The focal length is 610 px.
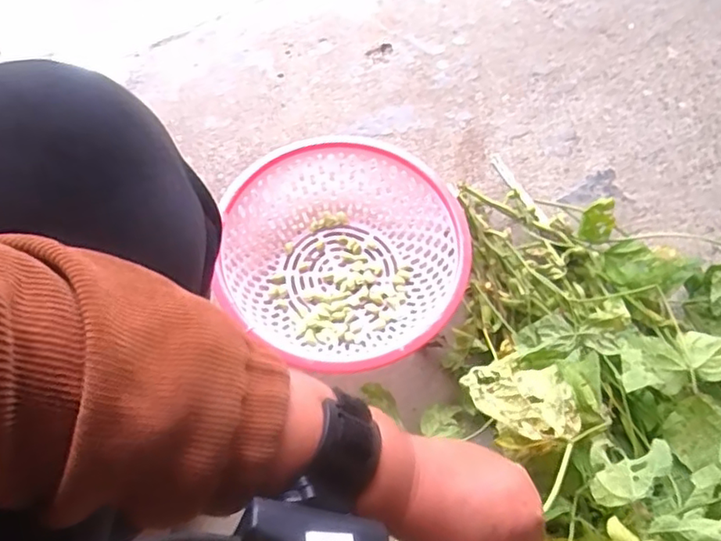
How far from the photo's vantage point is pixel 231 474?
27.9cm

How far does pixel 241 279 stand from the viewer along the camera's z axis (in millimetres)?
700

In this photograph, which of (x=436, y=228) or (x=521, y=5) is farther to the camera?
(x=521, y=5)

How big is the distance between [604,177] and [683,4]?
1.283 feet

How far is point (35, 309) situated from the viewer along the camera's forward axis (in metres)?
0.25

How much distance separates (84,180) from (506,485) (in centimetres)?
28.1

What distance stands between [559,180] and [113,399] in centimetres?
70.5

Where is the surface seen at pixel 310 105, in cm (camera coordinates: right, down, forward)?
(-7.1, -23.6, 87.8)

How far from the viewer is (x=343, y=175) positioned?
0.77 metres

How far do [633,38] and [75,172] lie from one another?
2.958 ft

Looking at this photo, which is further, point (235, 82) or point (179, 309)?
point (235, 82)

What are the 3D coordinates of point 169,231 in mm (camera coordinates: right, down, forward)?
(-111, -22, 354)

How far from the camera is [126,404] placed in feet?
0.83

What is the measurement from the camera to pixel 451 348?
0.70 metres

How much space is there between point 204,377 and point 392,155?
1.623 ft

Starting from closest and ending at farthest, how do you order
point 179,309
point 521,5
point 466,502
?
point 179,309
point 466,502
point 521,5

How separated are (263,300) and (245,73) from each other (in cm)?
37.0

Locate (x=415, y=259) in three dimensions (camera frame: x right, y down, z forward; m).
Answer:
(0.067, -0.013, 0.748)

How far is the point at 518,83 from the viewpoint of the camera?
2.950 ft

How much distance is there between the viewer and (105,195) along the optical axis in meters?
0.33

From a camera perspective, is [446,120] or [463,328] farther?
[446,120]

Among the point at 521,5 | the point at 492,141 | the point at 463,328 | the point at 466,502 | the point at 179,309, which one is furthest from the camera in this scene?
the point at 521,5

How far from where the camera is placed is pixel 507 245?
2.218 feet
